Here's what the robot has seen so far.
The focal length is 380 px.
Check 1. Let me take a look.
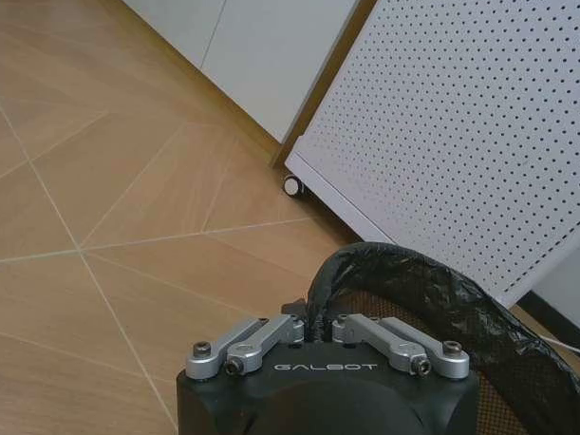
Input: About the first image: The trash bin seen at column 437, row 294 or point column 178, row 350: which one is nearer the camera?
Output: The trash bin seen at column 437, row 294.
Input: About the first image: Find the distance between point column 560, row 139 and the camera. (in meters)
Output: 0.591m.
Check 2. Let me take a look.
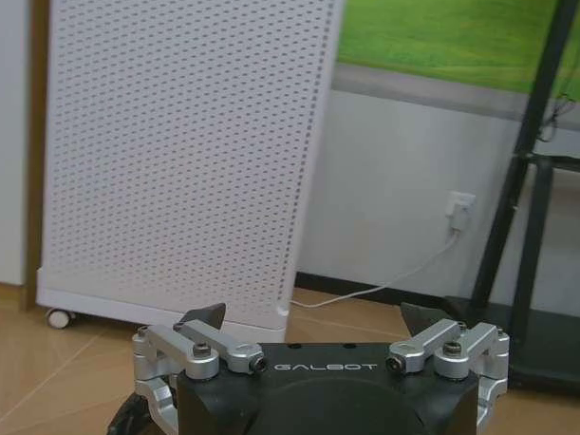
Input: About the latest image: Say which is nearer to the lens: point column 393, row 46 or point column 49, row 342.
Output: Point column 49, row 342.
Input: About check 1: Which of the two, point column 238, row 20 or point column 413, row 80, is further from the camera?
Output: Point column 238, row 20.
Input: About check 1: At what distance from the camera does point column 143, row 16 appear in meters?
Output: 1.364m.
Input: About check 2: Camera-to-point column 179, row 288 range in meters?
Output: 0.809m.
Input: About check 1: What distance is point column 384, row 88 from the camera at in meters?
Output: 0.775m.
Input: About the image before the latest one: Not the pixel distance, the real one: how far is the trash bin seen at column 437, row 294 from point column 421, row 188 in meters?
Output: 0.500m.
